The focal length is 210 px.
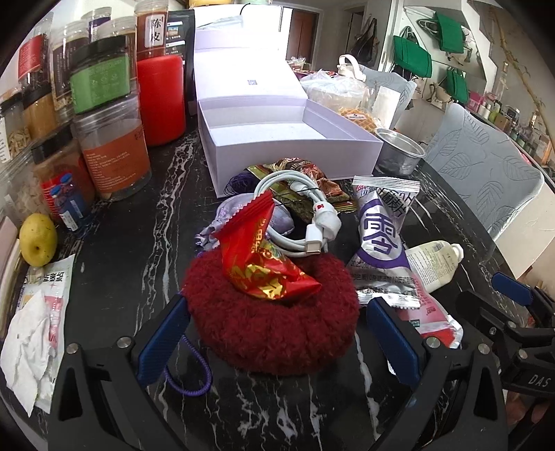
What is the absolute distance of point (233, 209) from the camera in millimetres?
161

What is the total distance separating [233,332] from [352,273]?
0.306ft

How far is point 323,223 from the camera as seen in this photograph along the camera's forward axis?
0.400 ft

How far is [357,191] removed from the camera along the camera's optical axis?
0.178 meters

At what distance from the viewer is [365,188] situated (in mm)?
170

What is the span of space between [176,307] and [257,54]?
1.819 feet

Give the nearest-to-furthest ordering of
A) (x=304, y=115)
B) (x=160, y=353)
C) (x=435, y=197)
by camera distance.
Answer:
1. (x=160, y=353)
2. (x=435, y=197)
3. (x=304, y=115)

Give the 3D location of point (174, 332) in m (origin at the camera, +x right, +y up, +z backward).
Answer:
(-0.048, -0.046, -0.085)

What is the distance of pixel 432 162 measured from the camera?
0.555 m

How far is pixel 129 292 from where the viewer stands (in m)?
0.133

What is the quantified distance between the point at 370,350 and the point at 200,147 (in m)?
0.332

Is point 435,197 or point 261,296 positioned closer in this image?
point 261,296

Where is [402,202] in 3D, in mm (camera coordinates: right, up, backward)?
(106, 28, -156)

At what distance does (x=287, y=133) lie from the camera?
0.349 meters

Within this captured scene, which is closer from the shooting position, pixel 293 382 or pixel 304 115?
pixel 293 382

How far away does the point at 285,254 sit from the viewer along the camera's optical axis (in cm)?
12.4

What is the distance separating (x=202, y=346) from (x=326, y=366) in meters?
0.082

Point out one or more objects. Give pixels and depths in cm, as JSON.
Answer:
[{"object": "red foil packet", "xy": [264, 264], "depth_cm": 10.0}, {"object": "black marble counter", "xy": [243, 409], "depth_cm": 9.4}, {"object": "fuzzy red scrunchie", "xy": [274, 319], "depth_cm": 9.1}]
